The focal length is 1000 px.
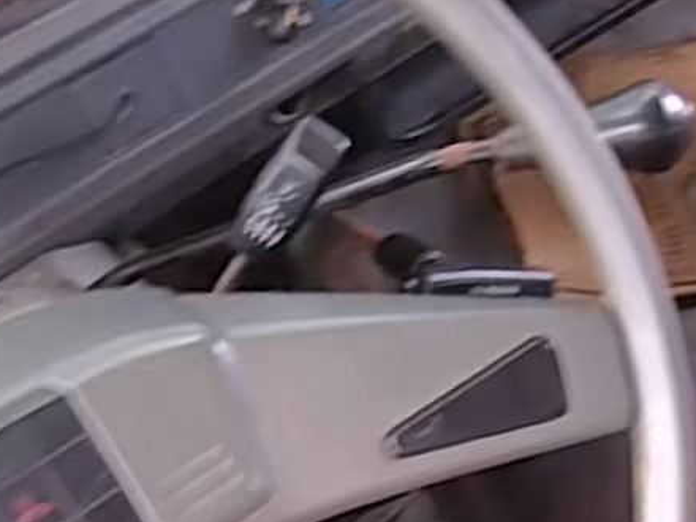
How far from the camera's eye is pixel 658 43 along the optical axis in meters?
1.24

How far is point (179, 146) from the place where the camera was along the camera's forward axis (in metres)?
0.57

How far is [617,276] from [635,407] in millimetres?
43

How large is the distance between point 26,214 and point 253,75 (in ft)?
0.46

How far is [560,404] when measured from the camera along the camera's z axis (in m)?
0.31

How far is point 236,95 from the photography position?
1.899 feet

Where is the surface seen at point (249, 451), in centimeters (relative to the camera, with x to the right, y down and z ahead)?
(-2.9, 5.8, 30.7)

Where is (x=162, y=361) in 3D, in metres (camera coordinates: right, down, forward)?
(-0.053, 0.030, 0.307)

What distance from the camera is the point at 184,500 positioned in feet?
0.98

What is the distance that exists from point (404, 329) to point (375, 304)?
0.061 ft

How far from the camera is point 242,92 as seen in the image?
58.0 cm

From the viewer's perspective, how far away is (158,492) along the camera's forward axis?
298 mm

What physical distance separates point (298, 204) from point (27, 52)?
0.15m

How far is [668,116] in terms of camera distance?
0.41m

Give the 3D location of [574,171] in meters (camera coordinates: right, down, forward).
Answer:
(0.072, -0.029, 0.317)

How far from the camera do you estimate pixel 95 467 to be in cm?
29.5

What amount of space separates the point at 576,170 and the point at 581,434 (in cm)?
8.5

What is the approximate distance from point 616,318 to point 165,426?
0.470 feet
